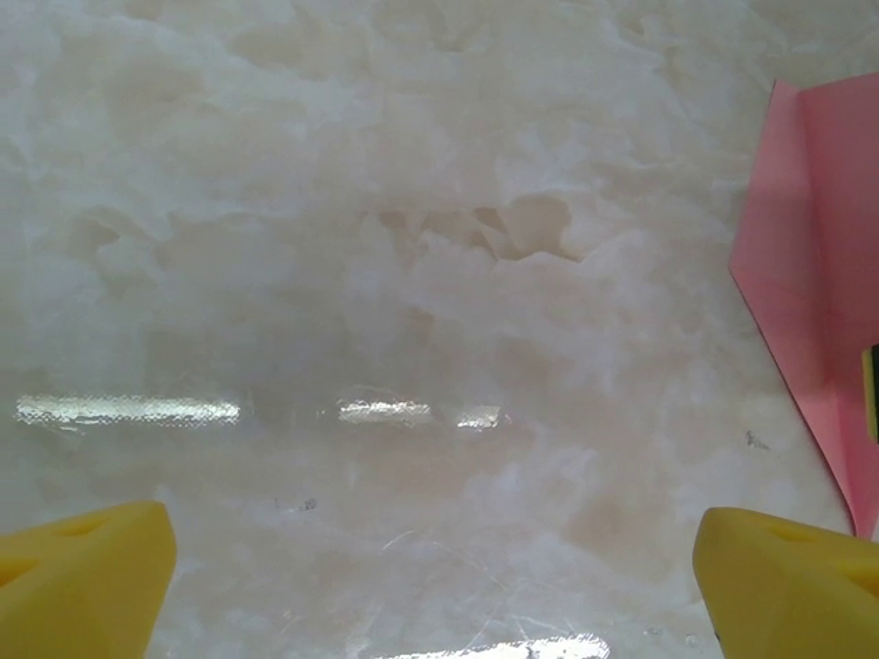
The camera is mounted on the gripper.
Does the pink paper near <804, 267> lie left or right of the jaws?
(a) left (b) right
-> (b)
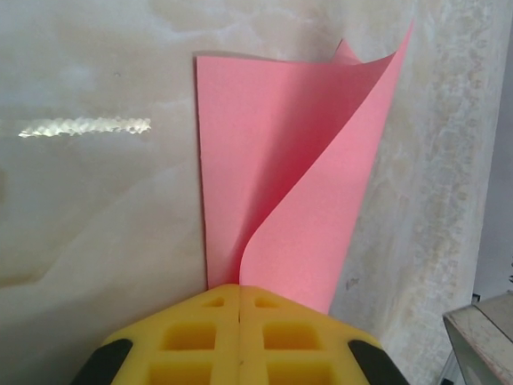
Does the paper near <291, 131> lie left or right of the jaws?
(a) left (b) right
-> (b)
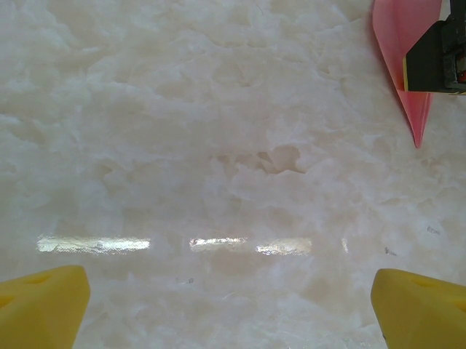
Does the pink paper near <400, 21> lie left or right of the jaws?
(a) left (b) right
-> (b)
